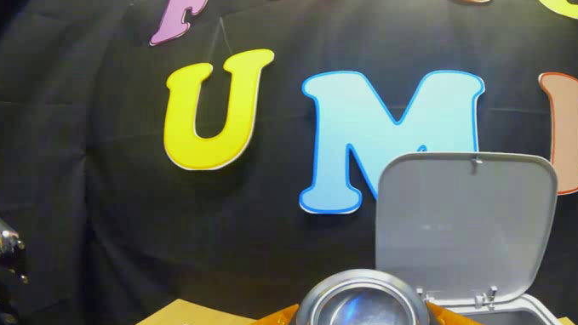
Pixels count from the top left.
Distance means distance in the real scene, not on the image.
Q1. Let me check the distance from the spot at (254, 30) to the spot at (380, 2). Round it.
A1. About 0.30 meters

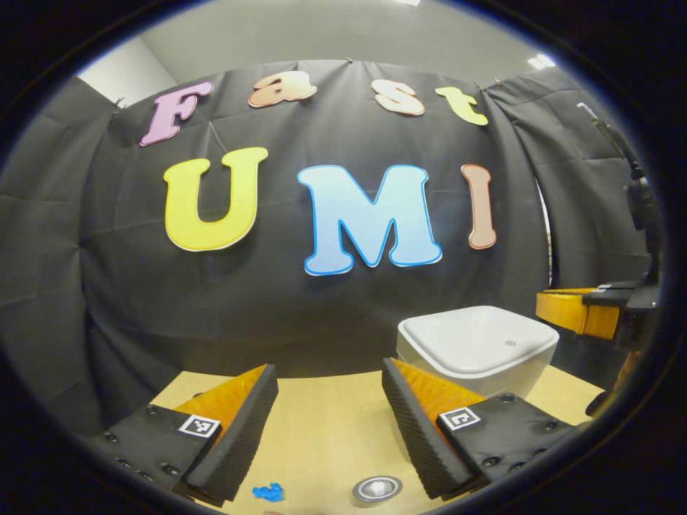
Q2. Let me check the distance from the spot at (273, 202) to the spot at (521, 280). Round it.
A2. About 0.91 meters

